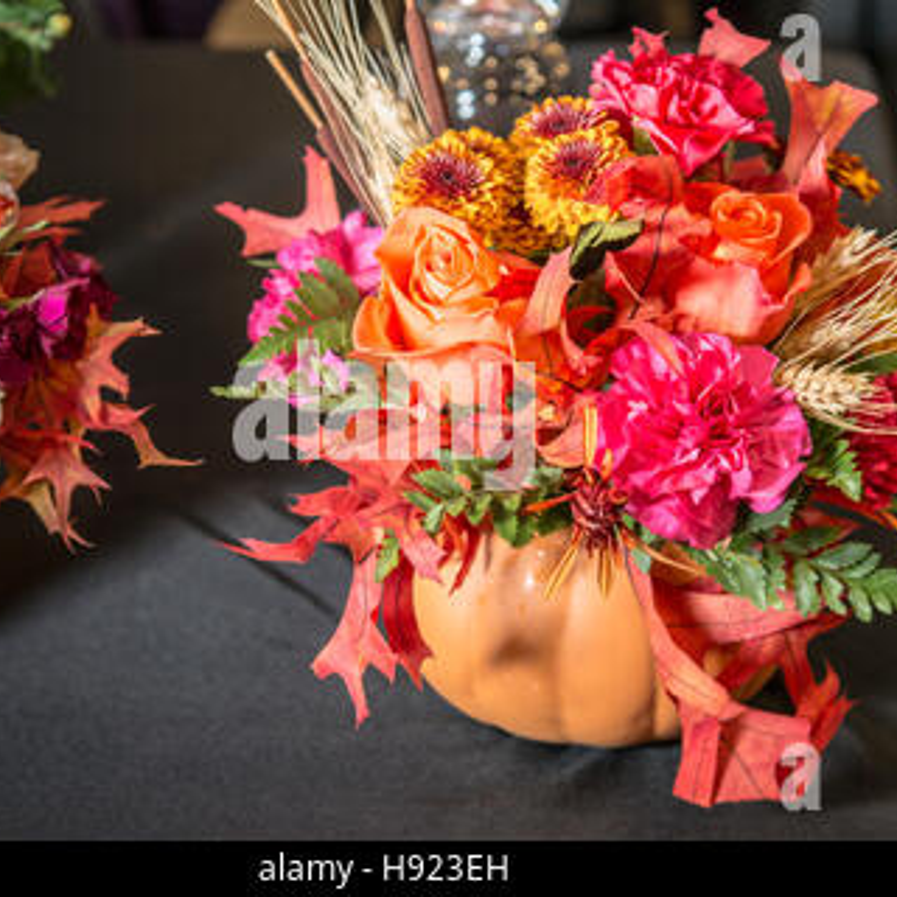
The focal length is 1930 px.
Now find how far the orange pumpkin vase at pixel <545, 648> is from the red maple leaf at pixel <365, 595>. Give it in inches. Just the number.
2.9
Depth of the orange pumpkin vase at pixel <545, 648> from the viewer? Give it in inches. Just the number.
30.1
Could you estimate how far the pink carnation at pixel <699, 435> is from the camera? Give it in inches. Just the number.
26.0
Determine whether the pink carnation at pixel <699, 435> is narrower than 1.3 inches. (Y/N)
N
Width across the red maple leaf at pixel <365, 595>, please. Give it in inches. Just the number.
3.3
